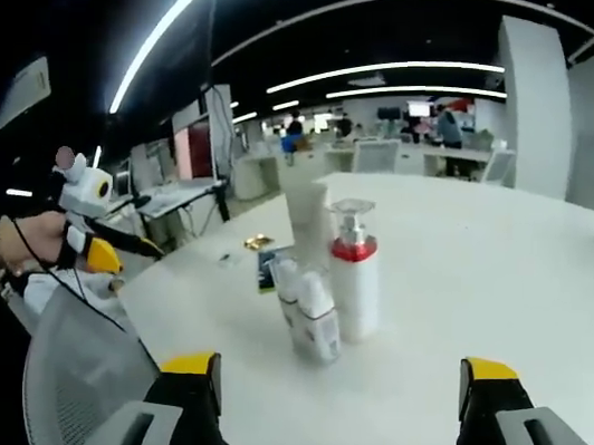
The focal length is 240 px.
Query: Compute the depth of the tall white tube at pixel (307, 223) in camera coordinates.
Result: Roughly 23.2cm from the viewpoint.
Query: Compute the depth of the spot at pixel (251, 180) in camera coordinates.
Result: Roughly 384.2cm from the viewpoint.
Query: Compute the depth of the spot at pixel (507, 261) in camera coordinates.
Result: Roughly 31.0cm from the viewpoint.
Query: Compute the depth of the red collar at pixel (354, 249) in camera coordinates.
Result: Roughly 20.7cm from the viewpoint.
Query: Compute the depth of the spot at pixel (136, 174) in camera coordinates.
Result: Roughly 408.0cm from the viewpoint.
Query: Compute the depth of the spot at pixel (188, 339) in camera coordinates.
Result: Roughly 29.3cm from the viewpoint.
